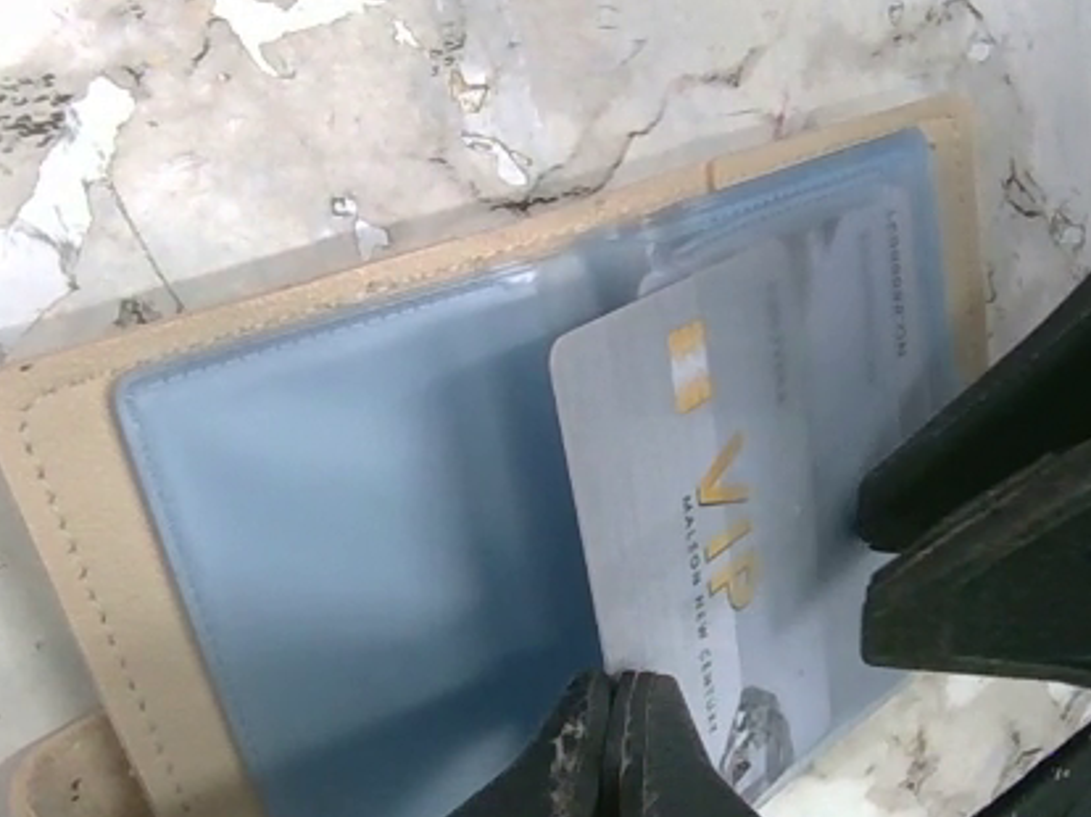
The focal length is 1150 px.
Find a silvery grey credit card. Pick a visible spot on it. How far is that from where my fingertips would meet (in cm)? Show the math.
Where the fingertips would meet: at (624, 698), depth: about 14.9 cm
Silvery grey credit card: at (757, 380), depth: about 17.7 cm
Forward = object depth - fingertip depth = 17.7 - 14.9 = 2.8 cm
Right of the fingertips: about 1.9 cm
Down from the fingertips: about -4.5 cm
Straight-line distance = sqrt(forward^2 + right^2 + down^2) = sqrt(2.8^2 + 1.9^2 + (-4.5)^2) = 5.6 cm
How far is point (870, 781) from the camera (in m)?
0.23
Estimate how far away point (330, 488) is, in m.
0.14
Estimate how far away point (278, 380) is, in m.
0.14
